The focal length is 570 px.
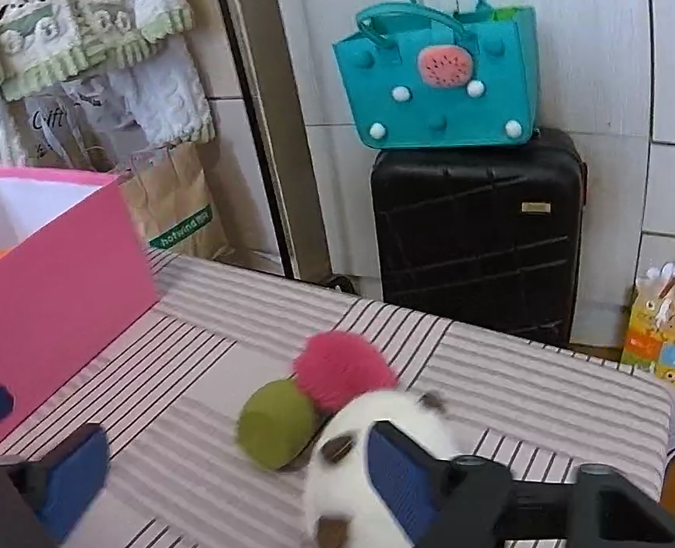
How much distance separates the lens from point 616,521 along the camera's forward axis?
0.077 meters

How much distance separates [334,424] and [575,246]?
0.772 m

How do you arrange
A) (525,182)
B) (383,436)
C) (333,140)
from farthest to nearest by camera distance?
(333,140)
(525,182)
(383,436)

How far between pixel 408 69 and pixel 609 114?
0.392 meters

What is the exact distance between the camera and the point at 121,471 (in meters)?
0.302

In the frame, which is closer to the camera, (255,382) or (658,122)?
(255,382)

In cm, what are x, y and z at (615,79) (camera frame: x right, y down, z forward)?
(49.9, -33.9, 90.0)

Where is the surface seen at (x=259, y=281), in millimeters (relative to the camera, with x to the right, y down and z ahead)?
(-60, 6, 449)

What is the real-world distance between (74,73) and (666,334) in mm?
1230

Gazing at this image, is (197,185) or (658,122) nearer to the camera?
(658,122)

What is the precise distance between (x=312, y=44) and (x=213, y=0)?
313mm

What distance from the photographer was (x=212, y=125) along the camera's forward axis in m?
1.394

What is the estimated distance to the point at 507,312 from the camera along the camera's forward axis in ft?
3.219

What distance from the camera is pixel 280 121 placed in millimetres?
1296

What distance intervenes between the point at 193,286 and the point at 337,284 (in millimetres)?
920

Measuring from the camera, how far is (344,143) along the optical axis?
118.0cm

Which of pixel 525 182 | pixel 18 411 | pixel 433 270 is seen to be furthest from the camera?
pixel 433 270

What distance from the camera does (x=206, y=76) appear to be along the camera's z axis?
4.375 ft

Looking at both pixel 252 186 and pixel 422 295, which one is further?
pixel 252 186

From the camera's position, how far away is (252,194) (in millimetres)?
1490

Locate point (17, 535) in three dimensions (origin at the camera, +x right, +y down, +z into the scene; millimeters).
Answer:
(-41, 35, 63)

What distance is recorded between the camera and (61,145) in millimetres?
1562

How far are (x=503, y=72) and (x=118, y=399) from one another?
0.717 metres
